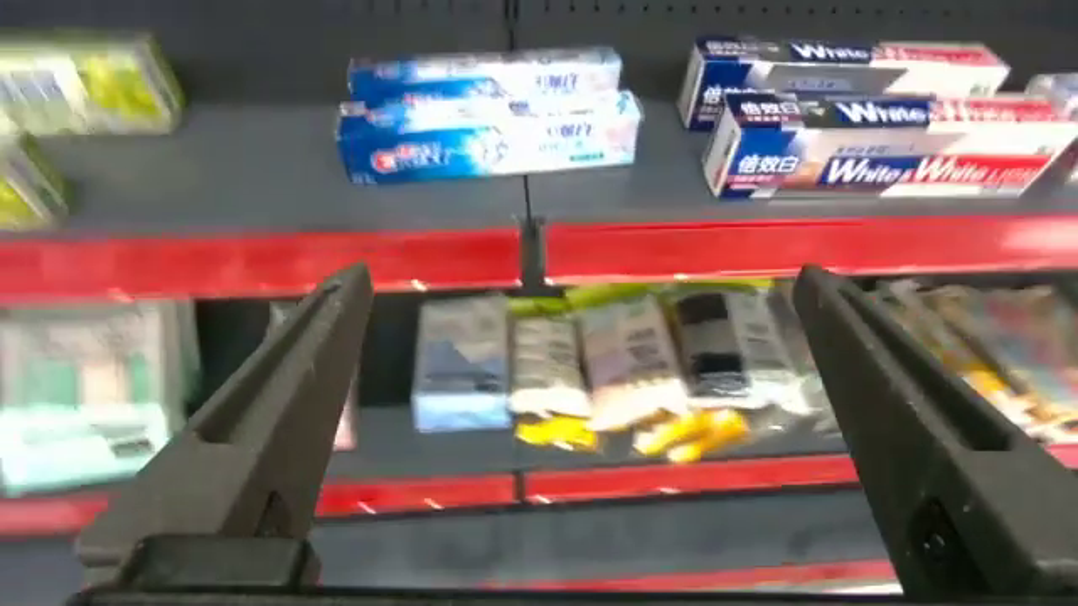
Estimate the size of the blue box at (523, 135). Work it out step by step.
Physical size ≈ 19.3 cm
Edges: (339, 144), (635, 131)
Size in the image = √((635 − 339)² + (144 − 131)²) = 296 px
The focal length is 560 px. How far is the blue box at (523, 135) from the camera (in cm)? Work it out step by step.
Depth = focal length × physical size ÷ size in the image = 560 × 19.3 ÷ 296 = 36.5 cm
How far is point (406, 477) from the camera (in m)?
0.67
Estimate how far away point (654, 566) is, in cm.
99.0
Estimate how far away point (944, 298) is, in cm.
88.0
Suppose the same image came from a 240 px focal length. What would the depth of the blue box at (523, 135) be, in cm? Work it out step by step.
Depth = focal length × physical size ÷ size in the image = 240 × 19.3 ÷ 296 = 15.6 cm
